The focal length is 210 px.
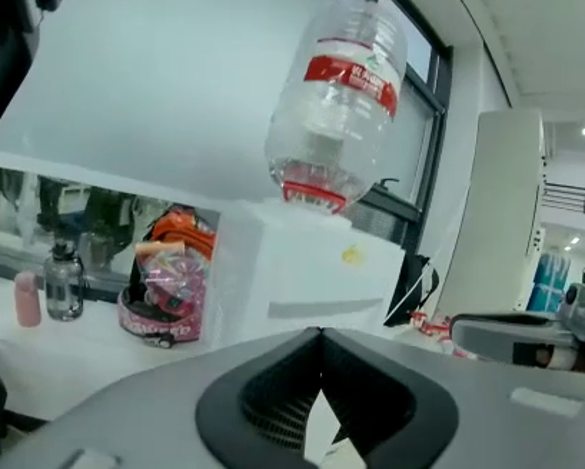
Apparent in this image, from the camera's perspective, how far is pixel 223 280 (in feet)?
1.156

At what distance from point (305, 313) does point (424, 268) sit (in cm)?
87.5

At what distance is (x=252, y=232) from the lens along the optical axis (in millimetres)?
257

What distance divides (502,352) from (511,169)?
1.362 m

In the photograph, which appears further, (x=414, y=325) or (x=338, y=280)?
(x=414, y=325)

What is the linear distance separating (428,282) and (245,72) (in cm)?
126.4

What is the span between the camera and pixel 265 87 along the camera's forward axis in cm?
76.9

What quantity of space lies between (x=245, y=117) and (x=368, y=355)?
2.894 feet

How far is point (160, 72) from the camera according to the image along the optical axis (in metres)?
0.594

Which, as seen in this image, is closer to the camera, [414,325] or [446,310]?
[414,325]

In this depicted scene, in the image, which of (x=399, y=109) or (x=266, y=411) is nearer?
(x=266, y=411)

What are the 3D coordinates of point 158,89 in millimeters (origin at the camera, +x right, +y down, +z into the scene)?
(-479, -495, 609)

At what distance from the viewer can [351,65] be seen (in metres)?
0.289

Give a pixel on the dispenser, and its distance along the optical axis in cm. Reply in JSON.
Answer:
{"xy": [302, 275], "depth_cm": 26.7}

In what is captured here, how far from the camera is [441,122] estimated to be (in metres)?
1.190

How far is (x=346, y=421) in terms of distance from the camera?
0.267 feet

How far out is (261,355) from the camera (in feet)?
0.276

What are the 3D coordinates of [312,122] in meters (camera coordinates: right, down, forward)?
(0.029, -0.176, 0.313)
